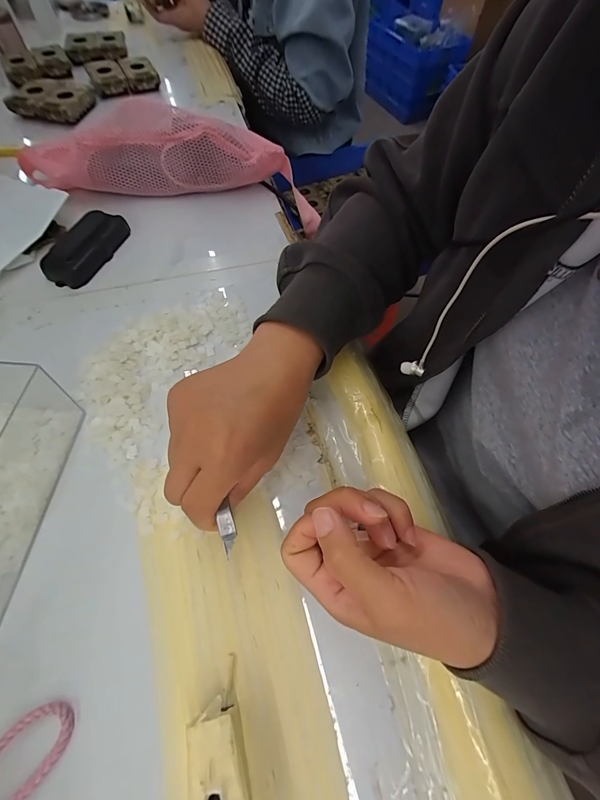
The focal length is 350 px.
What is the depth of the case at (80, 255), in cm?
38.7
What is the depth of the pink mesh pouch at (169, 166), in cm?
42.6
